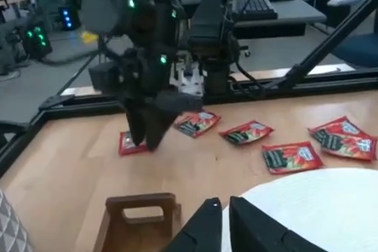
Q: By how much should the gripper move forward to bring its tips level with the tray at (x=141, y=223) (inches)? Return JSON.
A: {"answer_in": 6.5}
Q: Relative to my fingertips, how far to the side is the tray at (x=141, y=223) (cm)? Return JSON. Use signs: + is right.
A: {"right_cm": -7.1}
